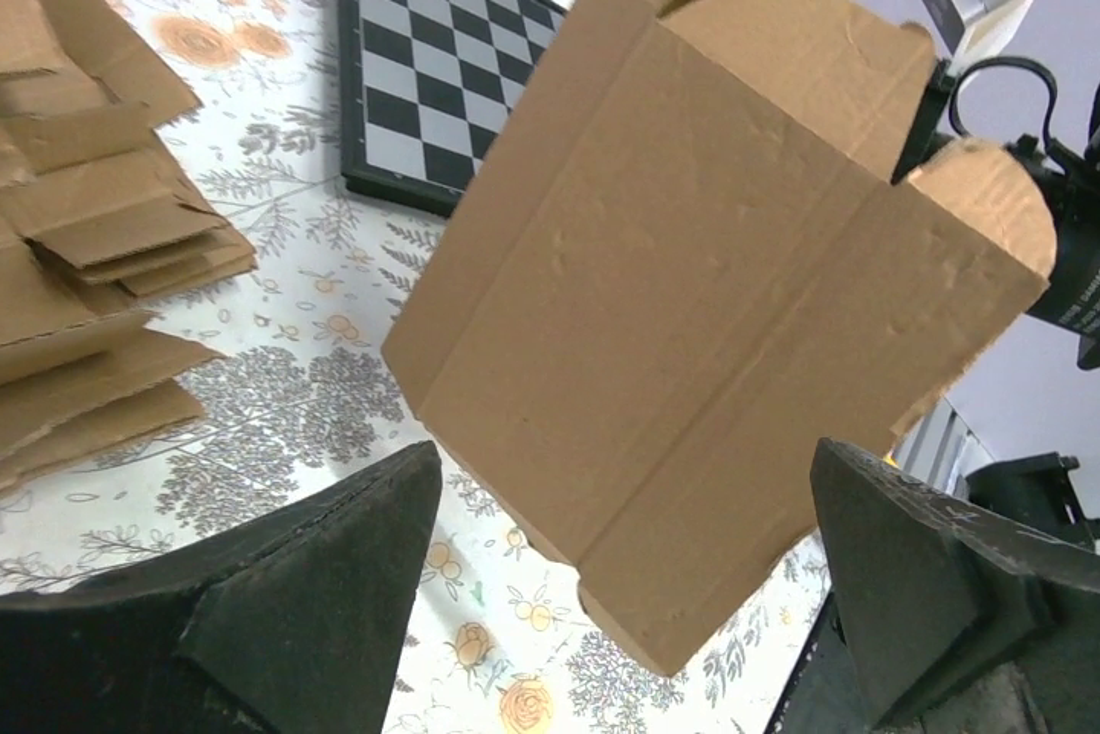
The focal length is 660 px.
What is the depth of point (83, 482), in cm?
24.6
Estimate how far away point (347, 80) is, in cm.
41.2
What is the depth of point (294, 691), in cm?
8.5
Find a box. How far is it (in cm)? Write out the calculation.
Pixel: (697, 302)
Opposite edges: (523, 98), (886, 449)
Span in pixels = sqrt((886 - 523)^2 + (449 - 98)^2) = 505 px
True span: about 17.2 cm
Depth = focal length * true span / span in pixels = 660 * 17.2 / 505 = 22.5 cm
